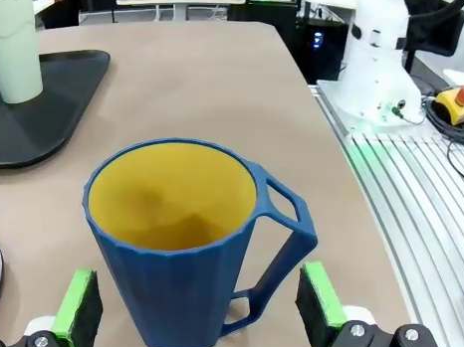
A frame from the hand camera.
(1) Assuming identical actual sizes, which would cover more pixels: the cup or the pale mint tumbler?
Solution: The cup.
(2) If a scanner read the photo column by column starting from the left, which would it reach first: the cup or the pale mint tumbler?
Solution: The pale mint tumbler.
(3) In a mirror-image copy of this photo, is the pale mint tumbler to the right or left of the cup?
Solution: Right.
